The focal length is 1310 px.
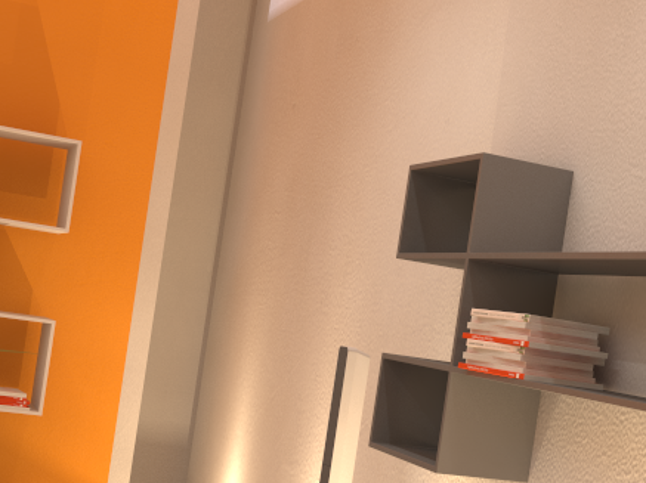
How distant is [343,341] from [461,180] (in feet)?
3.92

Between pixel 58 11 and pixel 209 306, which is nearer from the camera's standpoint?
pixel 58 11

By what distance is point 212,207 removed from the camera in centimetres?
690

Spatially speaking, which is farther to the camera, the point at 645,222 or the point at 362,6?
the point at 362,6

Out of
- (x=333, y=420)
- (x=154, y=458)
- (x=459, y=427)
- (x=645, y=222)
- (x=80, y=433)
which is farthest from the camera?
(x=154, y=458)

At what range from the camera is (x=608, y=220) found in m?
3.06

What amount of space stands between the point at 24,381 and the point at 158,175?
1.15 metres

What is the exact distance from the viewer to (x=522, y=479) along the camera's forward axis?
3.21 meters

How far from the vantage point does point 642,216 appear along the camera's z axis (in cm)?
292

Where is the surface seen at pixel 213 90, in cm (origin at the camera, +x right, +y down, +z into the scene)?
(-56, -77, 691)

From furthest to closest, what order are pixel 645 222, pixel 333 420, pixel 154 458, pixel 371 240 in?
pixel 154 458 > pixel 371 240 > pixel 333 420 > pixel 645 222

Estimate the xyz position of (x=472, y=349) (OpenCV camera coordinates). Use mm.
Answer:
(348, 252, 3036)

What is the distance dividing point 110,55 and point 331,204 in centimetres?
170

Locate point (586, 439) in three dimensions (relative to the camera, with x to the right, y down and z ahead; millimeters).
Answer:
(610, 459, 2984)

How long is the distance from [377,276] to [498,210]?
1.32 meters

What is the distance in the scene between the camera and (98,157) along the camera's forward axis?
6.23 meters

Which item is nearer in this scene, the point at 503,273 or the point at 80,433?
the point at 503,273

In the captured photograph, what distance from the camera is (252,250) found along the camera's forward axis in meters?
6.12

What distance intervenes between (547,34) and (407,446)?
1.19 metres

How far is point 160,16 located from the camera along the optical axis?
20.8 ft

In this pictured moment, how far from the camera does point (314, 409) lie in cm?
490

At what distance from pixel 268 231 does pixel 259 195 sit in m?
0.30

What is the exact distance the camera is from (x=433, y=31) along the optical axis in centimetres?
435
